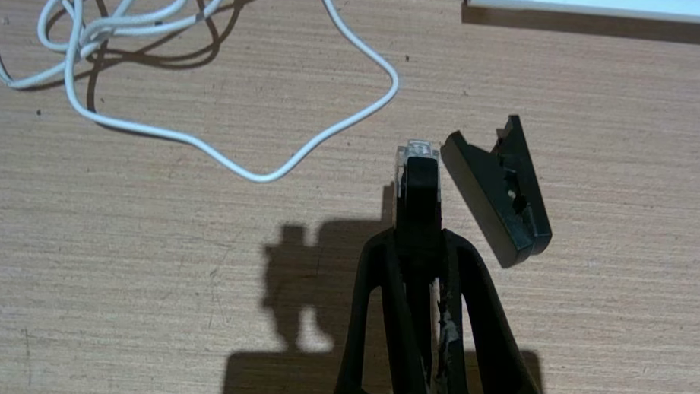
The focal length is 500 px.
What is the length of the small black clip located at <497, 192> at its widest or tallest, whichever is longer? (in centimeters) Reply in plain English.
Lengthwise, the small black clip located at <497, 192> comes in at around 4.5 cm.
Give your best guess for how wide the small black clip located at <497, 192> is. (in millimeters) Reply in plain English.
The estimated width of the small black clip located at <497, 192> is 28 mm.
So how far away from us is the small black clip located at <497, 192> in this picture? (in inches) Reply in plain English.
The small black clip located at <497, 192> appears at a camera distance of 7.2 in.
